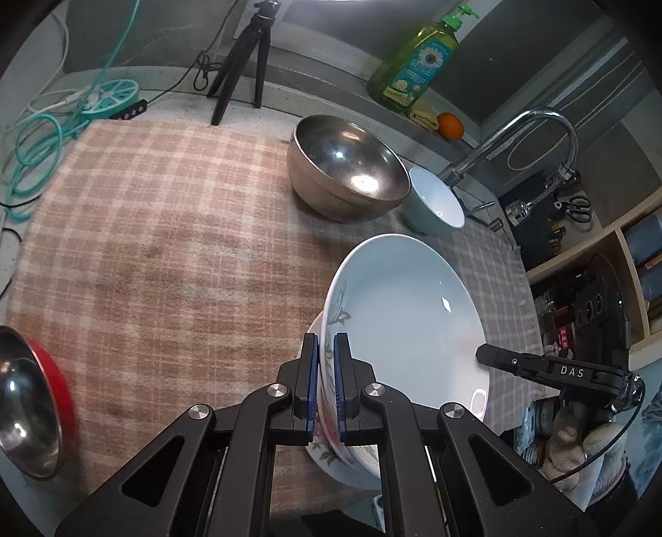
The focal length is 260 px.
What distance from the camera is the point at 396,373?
6.56 inches

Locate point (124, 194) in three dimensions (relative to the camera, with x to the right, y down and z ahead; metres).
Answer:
(-0.201, -0.079, 0.184)

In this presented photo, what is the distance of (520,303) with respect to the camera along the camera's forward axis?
0.49m

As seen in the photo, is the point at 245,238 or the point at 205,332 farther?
the point at 245,238

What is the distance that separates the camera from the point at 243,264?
8.62 inches

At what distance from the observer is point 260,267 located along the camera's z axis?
0.740ft

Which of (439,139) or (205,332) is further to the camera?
(439,139)

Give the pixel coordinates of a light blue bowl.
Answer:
(435, 203)

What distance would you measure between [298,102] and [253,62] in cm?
11.4

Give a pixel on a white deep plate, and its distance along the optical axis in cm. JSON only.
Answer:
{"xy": [406, 326], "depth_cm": 18.1}

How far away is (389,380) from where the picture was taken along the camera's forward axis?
0.533ft

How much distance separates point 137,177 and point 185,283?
136 mm

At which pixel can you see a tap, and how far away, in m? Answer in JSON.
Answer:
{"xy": [504, 131], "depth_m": 0.277}

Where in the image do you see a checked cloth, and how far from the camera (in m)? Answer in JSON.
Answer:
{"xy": [166, 231], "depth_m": 0.194}

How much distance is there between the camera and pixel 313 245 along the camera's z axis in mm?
262

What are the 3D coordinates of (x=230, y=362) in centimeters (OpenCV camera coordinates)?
(-7.7, 7.1, 18.5)

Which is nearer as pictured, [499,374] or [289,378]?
[289,378]

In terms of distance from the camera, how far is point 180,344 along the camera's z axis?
171 mm

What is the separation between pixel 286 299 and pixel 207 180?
0.15 meters

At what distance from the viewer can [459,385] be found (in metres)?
0.18

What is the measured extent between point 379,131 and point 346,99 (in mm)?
98

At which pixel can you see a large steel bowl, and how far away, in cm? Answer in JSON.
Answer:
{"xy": [348, 165], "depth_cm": 29.4}
